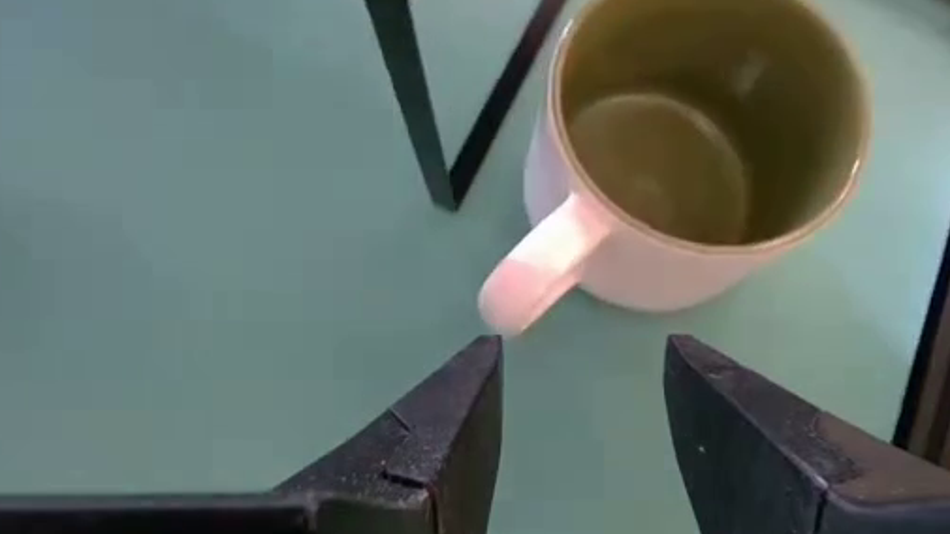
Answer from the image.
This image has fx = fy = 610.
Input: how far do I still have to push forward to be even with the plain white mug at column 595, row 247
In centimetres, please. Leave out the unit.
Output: 7.7
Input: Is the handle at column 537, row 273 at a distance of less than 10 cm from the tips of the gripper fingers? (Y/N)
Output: Y
